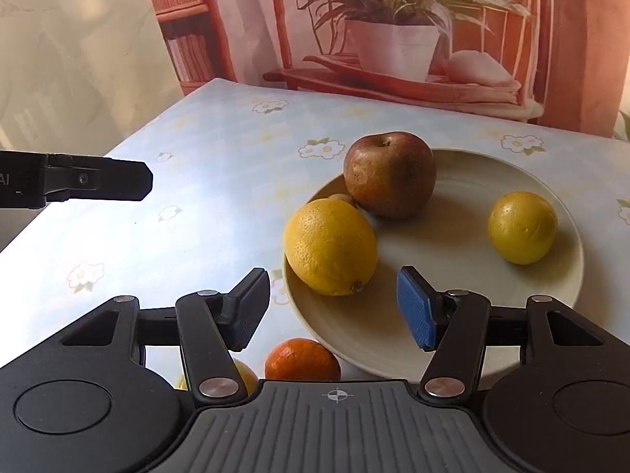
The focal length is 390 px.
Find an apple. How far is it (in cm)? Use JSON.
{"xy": [389, 170], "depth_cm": 25.1}
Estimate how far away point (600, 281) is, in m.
0.21
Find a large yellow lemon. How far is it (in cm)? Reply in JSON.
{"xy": [329, 242], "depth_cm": 21.4}
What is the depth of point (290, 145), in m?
0.40
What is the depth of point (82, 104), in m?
0.88
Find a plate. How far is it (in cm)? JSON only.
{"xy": [363, 328], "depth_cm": 21.9}
